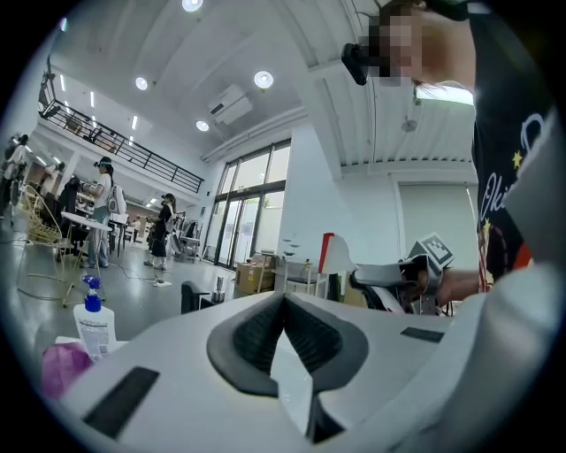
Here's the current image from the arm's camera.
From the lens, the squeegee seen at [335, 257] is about 0.21 m away.
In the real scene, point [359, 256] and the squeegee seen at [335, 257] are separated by 2.24 m, point to point.
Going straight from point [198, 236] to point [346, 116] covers 5.27 m.
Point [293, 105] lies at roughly 3.37 m from the camera.
